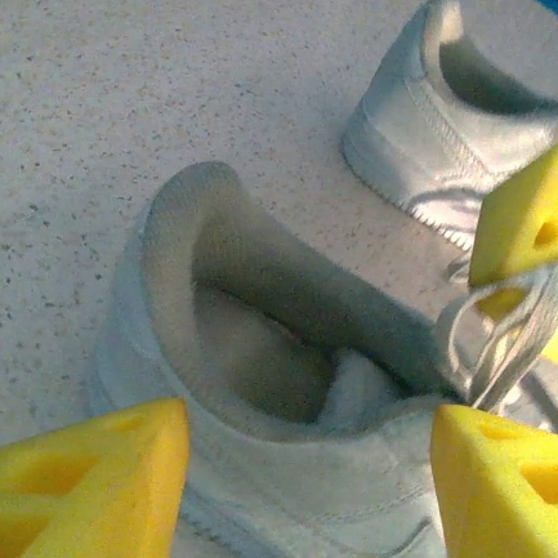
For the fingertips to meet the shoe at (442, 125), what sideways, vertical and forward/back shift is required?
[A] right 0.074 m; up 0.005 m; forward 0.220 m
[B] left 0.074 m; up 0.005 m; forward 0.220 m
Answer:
A
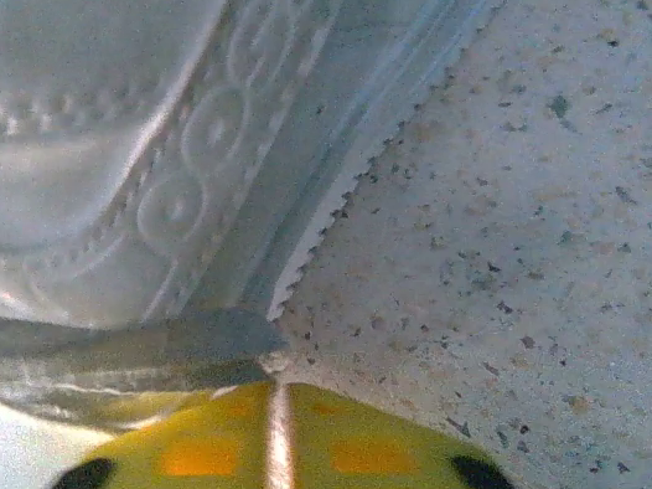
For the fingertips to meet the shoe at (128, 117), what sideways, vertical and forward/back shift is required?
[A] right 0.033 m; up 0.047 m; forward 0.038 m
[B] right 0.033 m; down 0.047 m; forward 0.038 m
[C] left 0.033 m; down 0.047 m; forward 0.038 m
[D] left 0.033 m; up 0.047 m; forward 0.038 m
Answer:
D
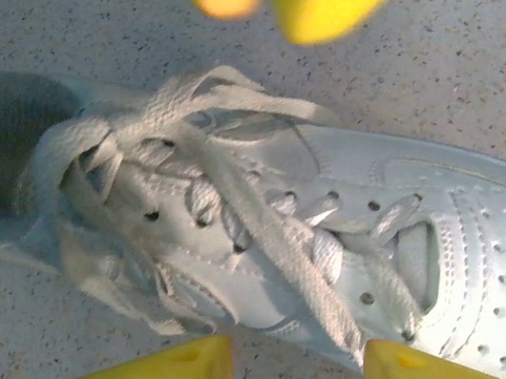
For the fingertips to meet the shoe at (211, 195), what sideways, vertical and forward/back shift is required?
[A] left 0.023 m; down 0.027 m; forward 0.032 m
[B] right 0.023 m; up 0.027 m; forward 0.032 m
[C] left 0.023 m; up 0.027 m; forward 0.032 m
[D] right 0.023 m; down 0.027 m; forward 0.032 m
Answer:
C
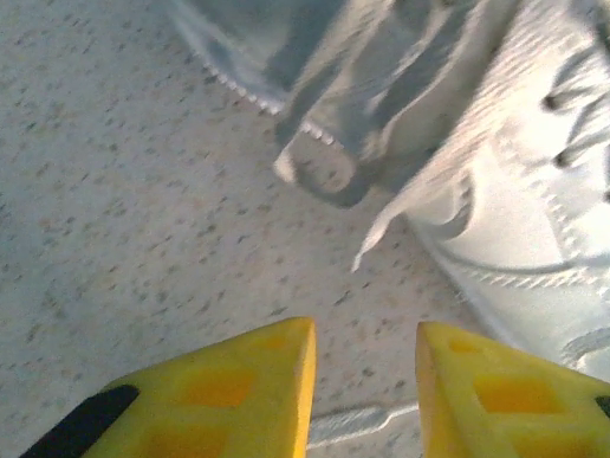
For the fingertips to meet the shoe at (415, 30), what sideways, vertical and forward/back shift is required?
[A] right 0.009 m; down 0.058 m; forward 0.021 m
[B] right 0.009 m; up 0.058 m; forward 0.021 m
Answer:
B
